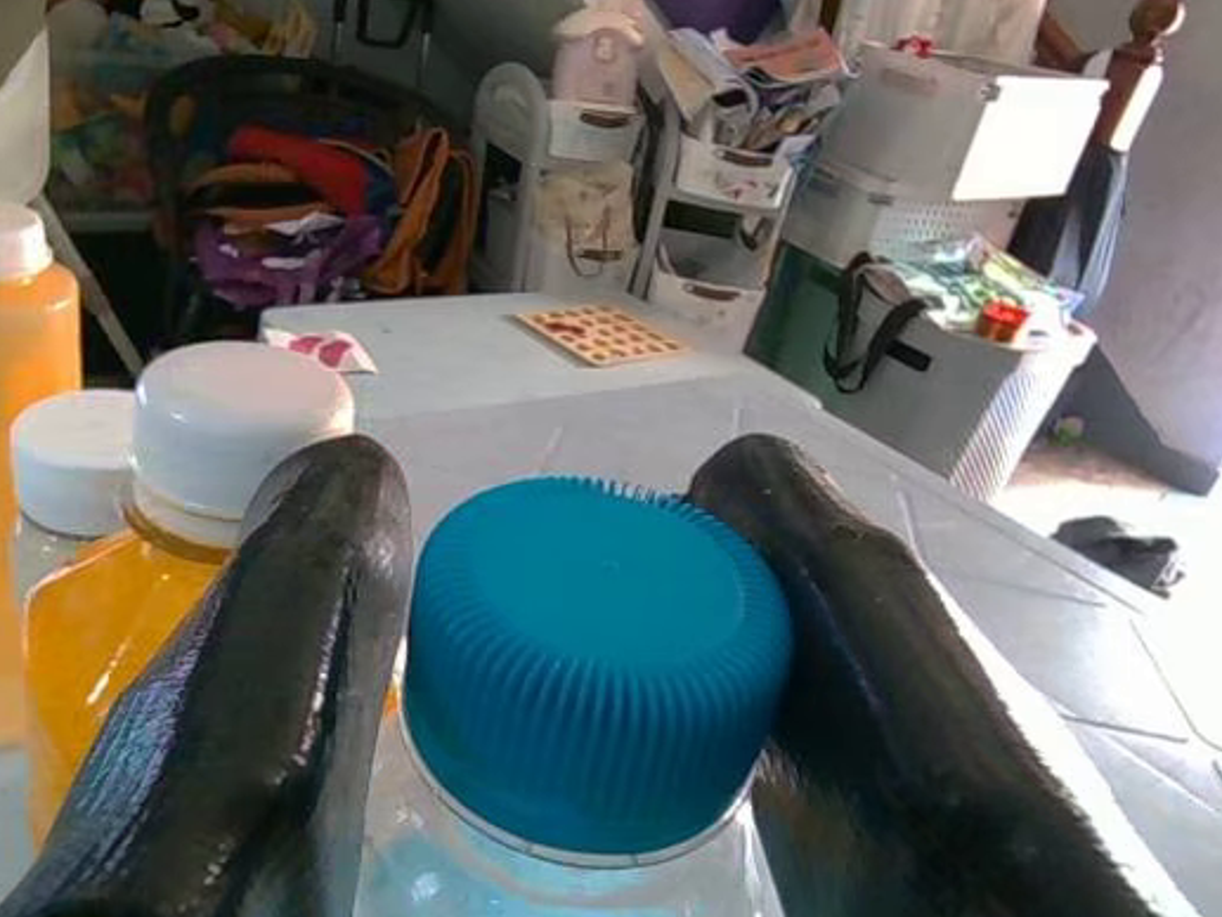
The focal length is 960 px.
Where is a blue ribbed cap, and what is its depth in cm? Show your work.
Pixel: (599, 636)
Endpoints: (413, 631), (774, 706)
Apparent span = sqrt((774 - 413)**2 + (706 - 631)**2) = 369 px
Real span ~ 2.9 cm
Depth = focal length * real span / apparent span = 960 * 2.9 / 369 = 7.5 cm
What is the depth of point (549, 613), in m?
0.077
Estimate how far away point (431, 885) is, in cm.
8.2
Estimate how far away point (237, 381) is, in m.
0.150
